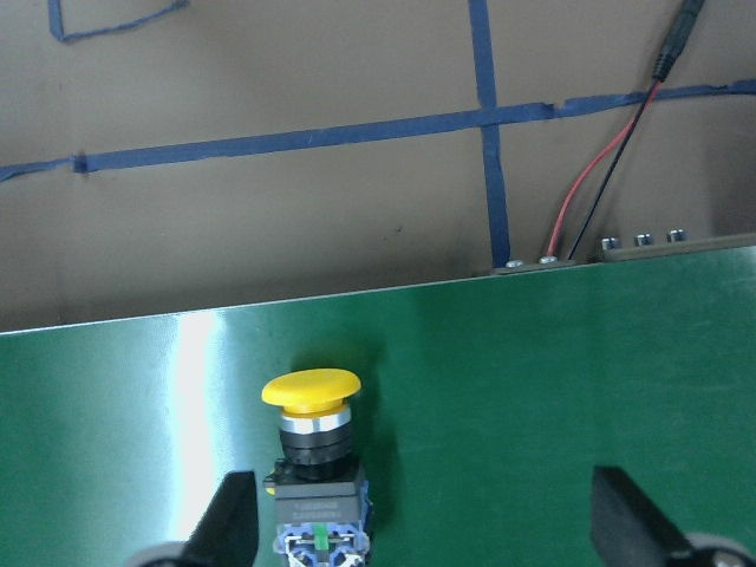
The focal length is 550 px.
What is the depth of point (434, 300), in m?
0.236
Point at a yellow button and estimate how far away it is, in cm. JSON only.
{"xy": [319, 390], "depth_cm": 22.3}
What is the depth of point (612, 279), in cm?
23.1
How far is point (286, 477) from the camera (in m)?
0.223
